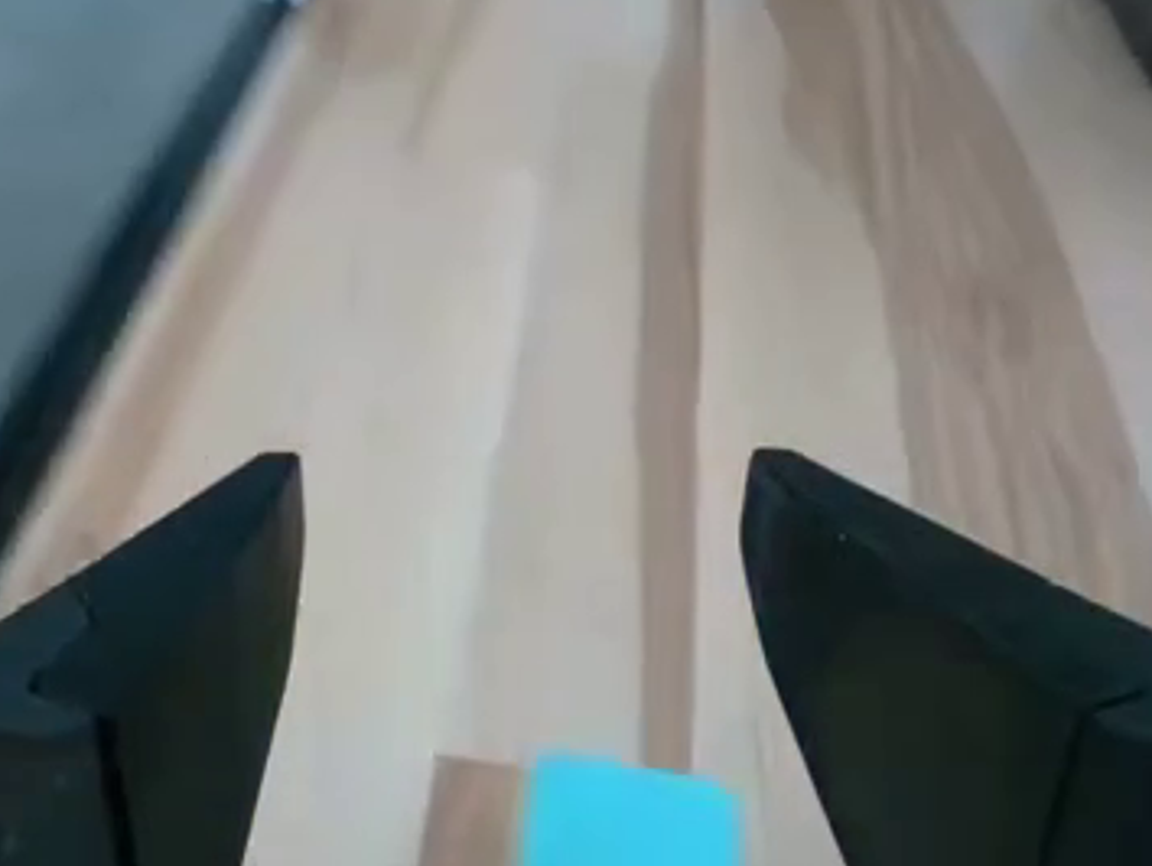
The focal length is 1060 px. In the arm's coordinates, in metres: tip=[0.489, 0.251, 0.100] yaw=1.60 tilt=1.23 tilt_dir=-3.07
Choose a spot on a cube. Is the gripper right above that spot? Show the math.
Cube: at (626, 828)
Where the gripper would land: (551, 769)
Gap right in the picture ≈ 0.010 m
Gap up in the picture ≈ -0.008 m
Picture right, in the arm's axes = (cos(yaw), sin(yaw)) = (cos(1.60), sin(1.60)) = (-0.029, 1.000)
Picture up, in the arm's axes = (-sin(yaw), cos(yaw)) = (-1.000, -0.029)
Move = gap right × picture right + gap up × picture up = 0.010 × (-0.029, 1.000) + (-0.008) × (-1.000, -0.029) = (0.008, 0.010) m
Target = tip + move = (0.489, 0.251) + (0.008, 0.010) = (0.497, 0.261) m
Distance to move = √(0.008² + 0.010²) = 0.013 m
Lined up (within 0.02 m)? 0.013 < 0.02, so yes
